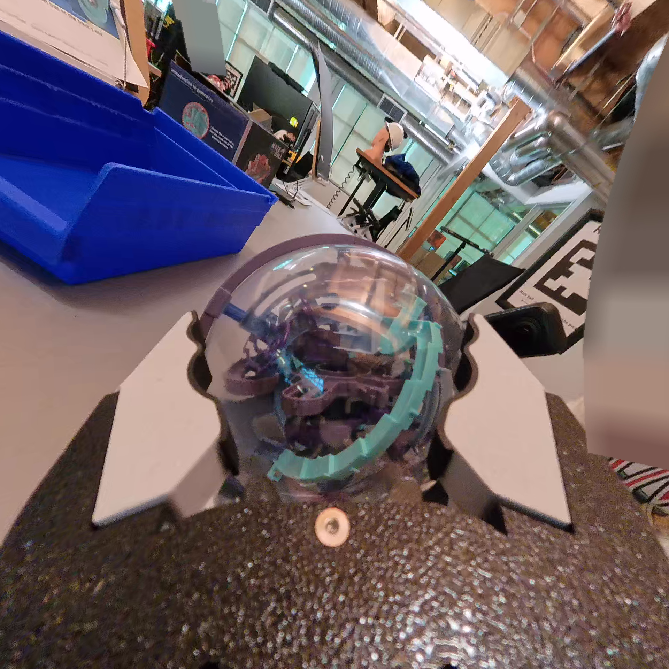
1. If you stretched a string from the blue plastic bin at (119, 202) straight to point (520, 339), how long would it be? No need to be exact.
It comes to 0.33 m.
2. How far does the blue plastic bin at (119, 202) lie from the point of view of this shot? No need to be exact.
Around 0.19 m.
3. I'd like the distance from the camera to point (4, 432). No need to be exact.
About 0.13 m from the camera.
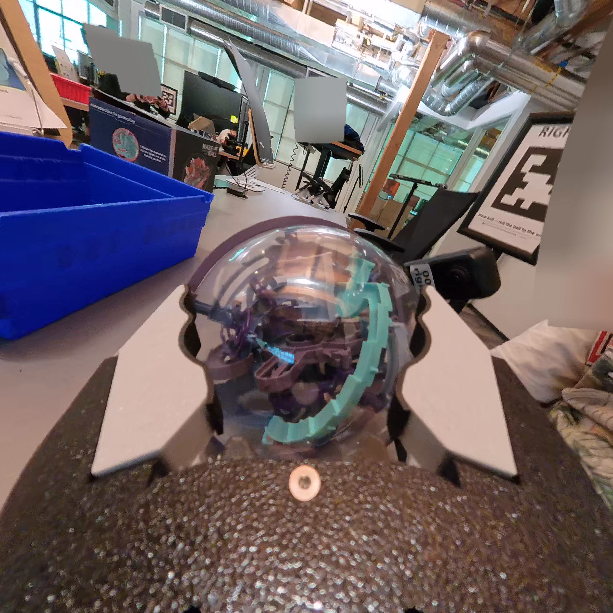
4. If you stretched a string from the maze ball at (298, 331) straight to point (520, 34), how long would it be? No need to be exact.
It comes to 4.06 m.
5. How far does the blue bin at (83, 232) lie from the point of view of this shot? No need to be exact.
Around 0.21 m.
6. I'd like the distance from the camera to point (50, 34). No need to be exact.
About 4.95 m from the camera.
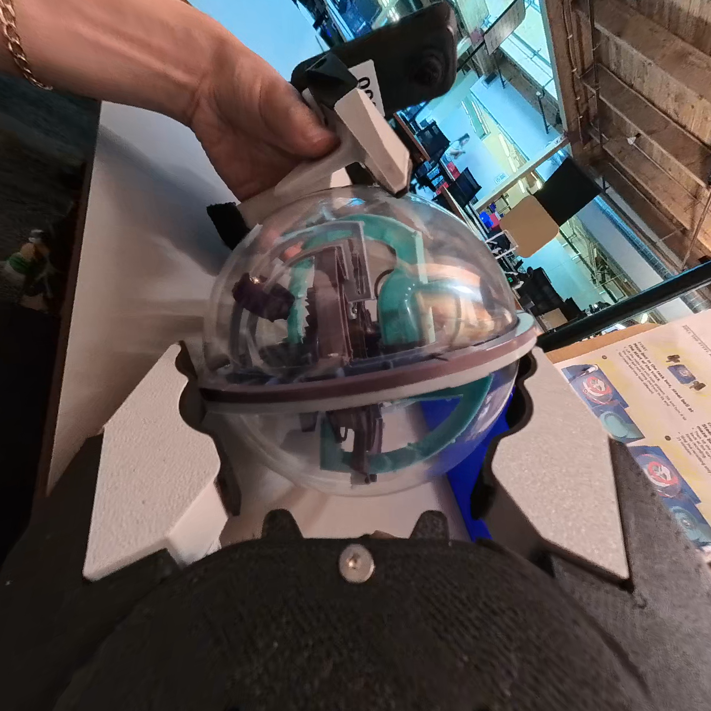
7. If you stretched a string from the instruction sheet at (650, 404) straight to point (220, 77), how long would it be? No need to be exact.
It comes to 0.61 m.
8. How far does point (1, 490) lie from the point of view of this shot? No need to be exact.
Around 0.11 m.
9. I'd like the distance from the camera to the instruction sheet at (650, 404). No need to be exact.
About 0.43 m from the camera.
